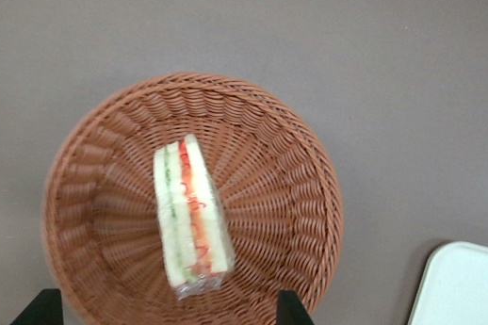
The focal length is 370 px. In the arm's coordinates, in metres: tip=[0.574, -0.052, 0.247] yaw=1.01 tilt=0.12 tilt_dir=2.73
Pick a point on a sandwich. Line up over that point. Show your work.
Sandwich: at (191, 220)
Spot straight below the gripper: (186, 236)
Gap right in the image ≈ 0.004 m
Gap up in the image ≈ 0.011 m
Image right, in the arm's axes = (cos(yaw), sin(yaw)) = (cos(1.01), sin(1.01)) = (0.532, 0.847)
Image up, in the arm's axes = (-sin(yaw), cos(yaw)) = (-0.847, 0.532)
Move = gap right × image right + gap up × image up = 0.004 × (0.532, 0.847) + 0.011 × (-0.847, 0.532) = (-0.007, 0.009) m
New position = tip + move = (0.574, -0.052) + (-0.007, 0.009) = (0.567, -0.043) m
Length of the move = √((-0.007)² + 0.009²) = 0.011 m
Lined up to begin with (within 0.02 m)? 0.011 < 0.02, so yes
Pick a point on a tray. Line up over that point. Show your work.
Tray: at (460, 315)
Spot straight below the gripper: (186, 236)
Gap right in the image ≈ 0.304 m
Gap up in the image ≈ -0.120 m
Image right, in the arm's axes = (cos(yaw), sin(yaw)) = (cos(1.01), sin(1.01)) = (0.532, 0.847)
Image up, in the arm's axes = (-sin(yaw), cos(yaw)) = (-0.847, 0.532)
Move = gap right × image right + gap up × image up = 0.304 × (0.532, 0.847) + (-0.120) × (-0.847, 0.532) = (0.263, 0.194) m
New position = tip + move = (0.574, -0.052) + (0.263, 0.194) = (0.837, 0.142) m
Length of the move = √(0.263² + 0.194²) = 0.327 m
Lined up to begin with (within 0.02 m)? 0.327 ≥ 0.02, so no
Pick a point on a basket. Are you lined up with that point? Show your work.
Basket: at (104, 231)
Spot straight below the gripper: (186, 236)
Gap right in the image ≈ -0.095 m
Gap up in the image ≈ -0.015 m
Image right, in the arm's axes = (cos(yaw), sin(yaw)) = (cos(1.01), sin(1.01)) = (0.532, 0.847)
Image up, in the arm's axes = (-sin(yaw), cos(yaw)) = (-0.847, 0.532)
Move = gap right × image right + gap up × image up = -0.095 × (0.532, 0.847) + (-0.015) × (-0.847, 0.532) = (-0.038, -0.088) m
New position = tip + move = (0.574, -0.052) + (-0.038, -0.088) = (0.536, -0.140) m
Length of the move = √((-0.038)² + (-0.088)²) = 0.096 m
Lined up (within 0.02 m)? 0.096 ≥ 0.02, so no
